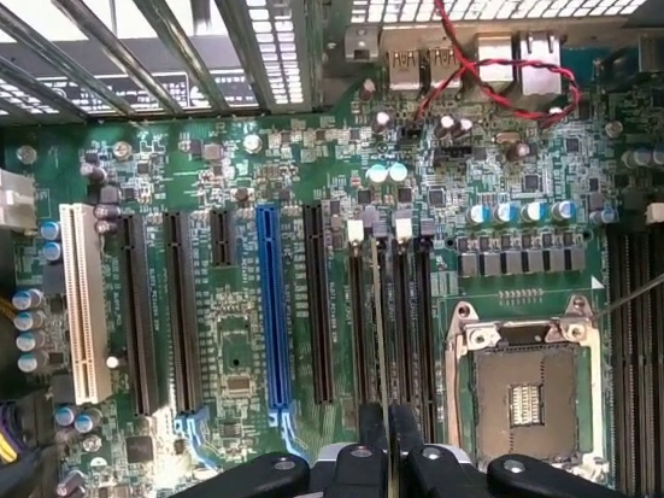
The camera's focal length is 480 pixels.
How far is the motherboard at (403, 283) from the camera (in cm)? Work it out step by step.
Physical size ~ 27.1 cm
Endpoints: (27, 316), (610, 265)
Size in the image = sqrt((610 - 27)**2 + (316 - 265)**2) = 585 px
Distance from the camera = focal length * physical size / size in the image = 480 * 27.1 / 585 = 22.2 cm
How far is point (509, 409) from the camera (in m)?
0.228
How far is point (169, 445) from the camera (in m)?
0.221
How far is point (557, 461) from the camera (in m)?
0.229
